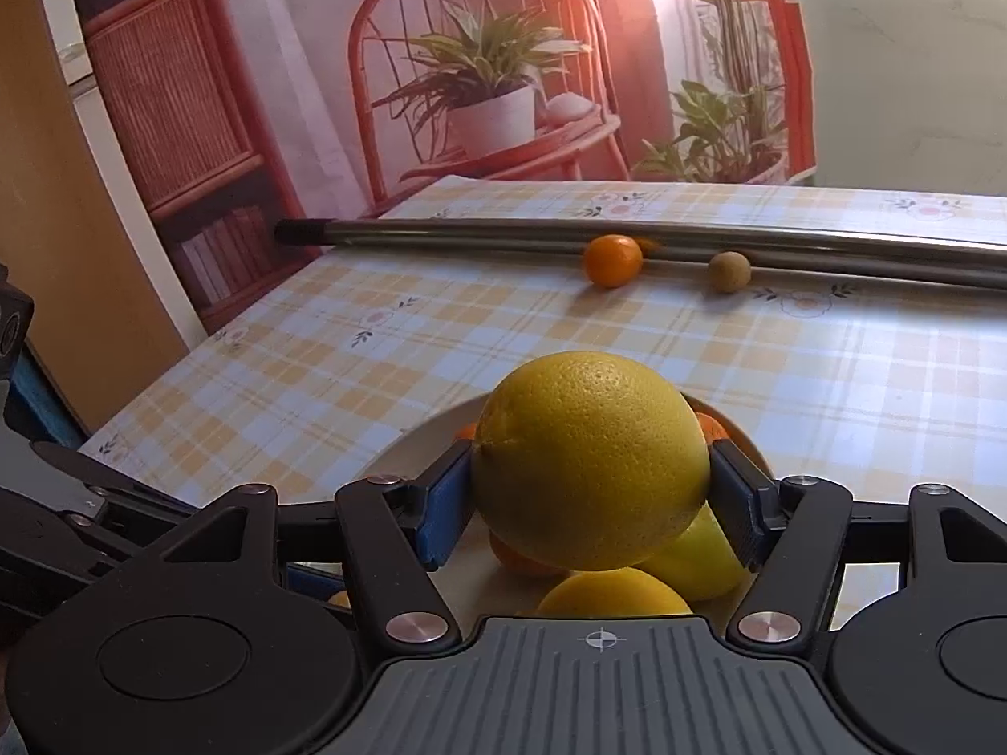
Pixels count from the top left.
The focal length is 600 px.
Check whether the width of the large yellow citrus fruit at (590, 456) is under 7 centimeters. yep
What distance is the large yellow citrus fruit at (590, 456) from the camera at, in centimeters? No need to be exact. 11
